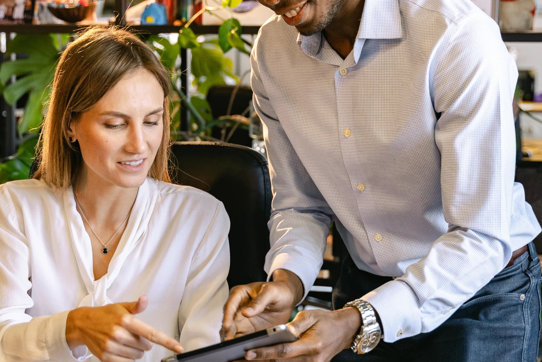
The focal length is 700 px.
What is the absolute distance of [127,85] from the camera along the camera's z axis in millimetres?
1481

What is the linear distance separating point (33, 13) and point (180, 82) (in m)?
1.47

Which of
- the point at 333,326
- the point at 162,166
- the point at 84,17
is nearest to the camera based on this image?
the point at 333,326

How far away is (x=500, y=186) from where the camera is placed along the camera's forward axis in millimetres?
1270

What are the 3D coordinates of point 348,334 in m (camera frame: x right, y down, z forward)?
(0.13, 0.26, 1.20)

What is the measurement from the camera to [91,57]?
4.87 feet

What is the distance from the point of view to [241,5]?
2.40 metres

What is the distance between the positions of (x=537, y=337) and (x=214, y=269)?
2.28ft

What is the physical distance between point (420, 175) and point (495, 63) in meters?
0.26

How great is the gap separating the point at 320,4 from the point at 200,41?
9.05 feet

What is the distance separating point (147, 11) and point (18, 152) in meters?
0.72

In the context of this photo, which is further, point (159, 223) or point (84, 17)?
point (84, 17)

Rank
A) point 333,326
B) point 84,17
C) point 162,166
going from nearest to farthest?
1. point 333,326
2. point 162,166
3. point 84,17

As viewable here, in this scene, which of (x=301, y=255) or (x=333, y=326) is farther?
(x=301, y=255)

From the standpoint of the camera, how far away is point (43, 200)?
156 cm

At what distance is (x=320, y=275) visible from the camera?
263 centimetres

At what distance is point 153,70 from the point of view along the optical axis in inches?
60.5

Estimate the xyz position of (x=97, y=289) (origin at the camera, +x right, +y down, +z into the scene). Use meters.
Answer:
(-0.36, 0.23, 1.44)

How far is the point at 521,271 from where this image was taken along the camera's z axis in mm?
1446

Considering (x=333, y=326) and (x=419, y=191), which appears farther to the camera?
(x=419, y=191)

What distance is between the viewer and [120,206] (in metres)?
1.59

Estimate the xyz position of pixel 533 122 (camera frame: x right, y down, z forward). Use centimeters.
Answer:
(292, -65, 787)

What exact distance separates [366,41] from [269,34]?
0.27 metres
